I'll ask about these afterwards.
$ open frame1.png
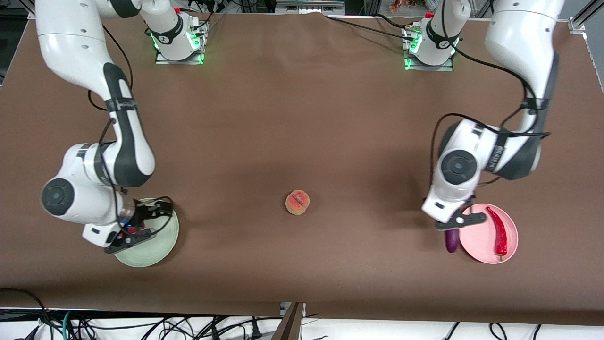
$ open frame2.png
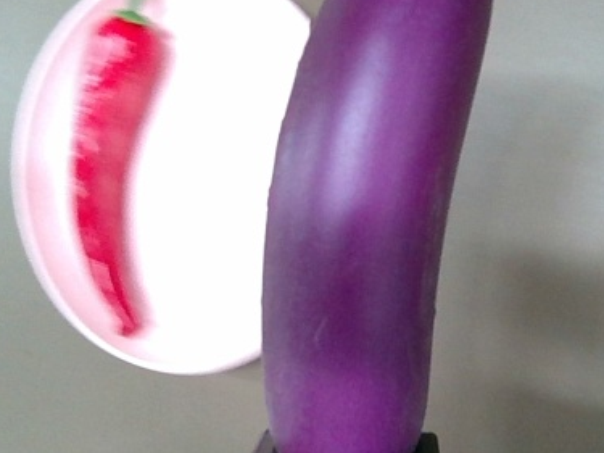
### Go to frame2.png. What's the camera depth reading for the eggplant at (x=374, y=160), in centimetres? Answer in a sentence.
That's 11.0 cm.

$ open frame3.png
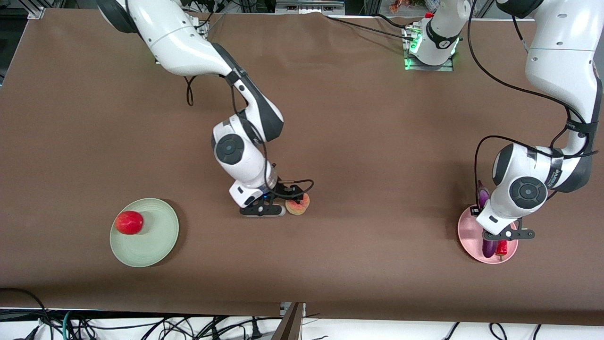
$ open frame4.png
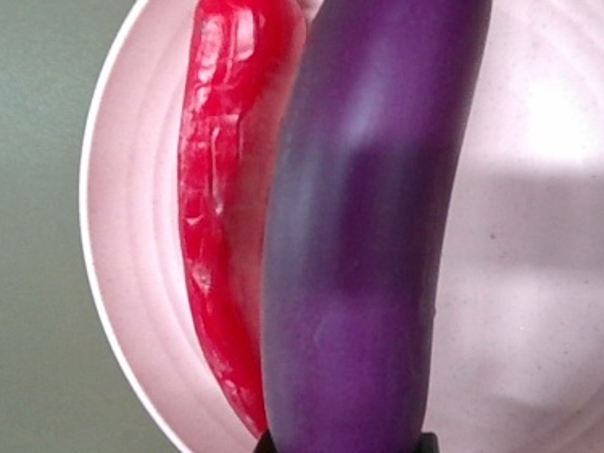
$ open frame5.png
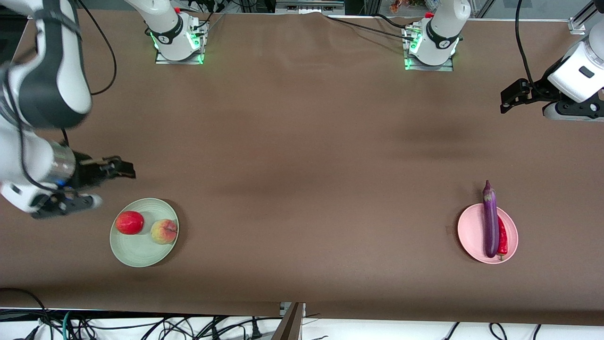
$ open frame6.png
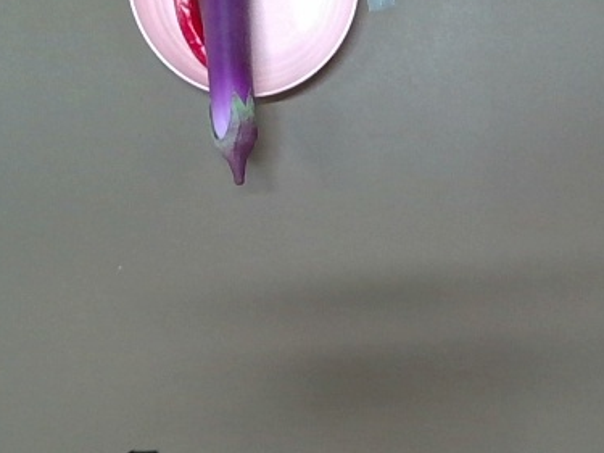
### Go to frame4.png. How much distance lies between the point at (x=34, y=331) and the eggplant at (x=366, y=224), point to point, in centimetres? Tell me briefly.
Looks like 19.7 cm.

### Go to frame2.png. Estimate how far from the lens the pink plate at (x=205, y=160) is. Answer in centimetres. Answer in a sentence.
That's 32.6 cm.

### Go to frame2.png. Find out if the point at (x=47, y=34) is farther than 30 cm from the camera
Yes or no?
yes

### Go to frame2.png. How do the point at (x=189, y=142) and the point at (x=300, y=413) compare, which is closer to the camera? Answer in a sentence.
The closer one is the point at (x=300, y=413).

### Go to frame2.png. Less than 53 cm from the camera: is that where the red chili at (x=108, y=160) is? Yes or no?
yes

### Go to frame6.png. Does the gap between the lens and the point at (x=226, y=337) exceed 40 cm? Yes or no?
yes

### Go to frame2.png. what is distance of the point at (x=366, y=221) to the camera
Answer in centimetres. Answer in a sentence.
Its depth is about 11.2 cm.

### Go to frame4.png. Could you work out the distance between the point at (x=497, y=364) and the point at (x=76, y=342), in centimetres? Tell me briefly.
Somewhere around 16.5 cm.

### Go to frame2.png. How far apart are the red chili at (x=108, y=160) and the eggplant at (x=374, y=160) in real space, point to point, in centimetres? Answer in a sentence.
It comes to 25.3 cm.

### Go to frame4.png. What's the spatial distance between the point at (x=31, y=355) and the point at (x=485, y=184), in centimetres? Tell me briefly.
~19.8 cm

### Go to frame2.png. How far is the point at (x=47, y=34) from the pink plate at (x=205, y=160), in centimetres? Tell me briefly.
Straight line: 13.6 cm.

